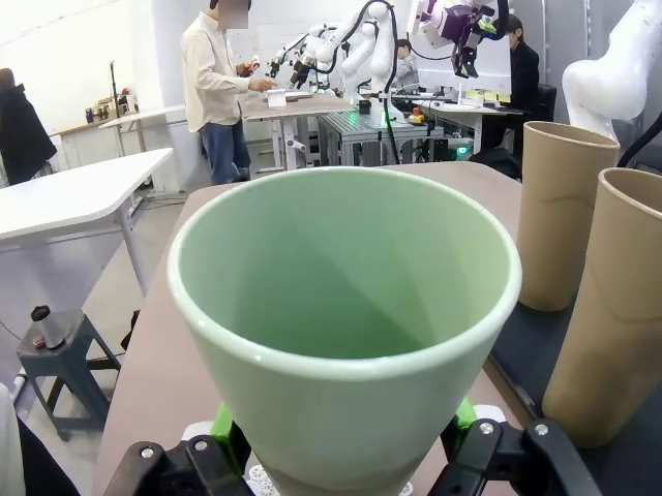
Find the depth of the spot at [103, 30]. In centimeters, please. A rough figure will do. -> That's 340 cm.
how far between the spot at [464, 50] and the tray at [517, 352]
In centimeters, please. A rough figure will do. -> Just about 56 cm.
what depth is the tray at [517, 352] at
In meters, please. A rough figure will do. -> 0.26 m.
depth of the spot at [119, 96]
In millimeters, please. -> Roughly 3561 mm from the viewpoint.
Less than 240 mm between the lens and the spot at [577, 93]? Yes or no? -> No
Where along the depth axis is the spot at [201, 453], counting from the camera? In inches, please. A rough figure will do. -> It's about 3 in away.
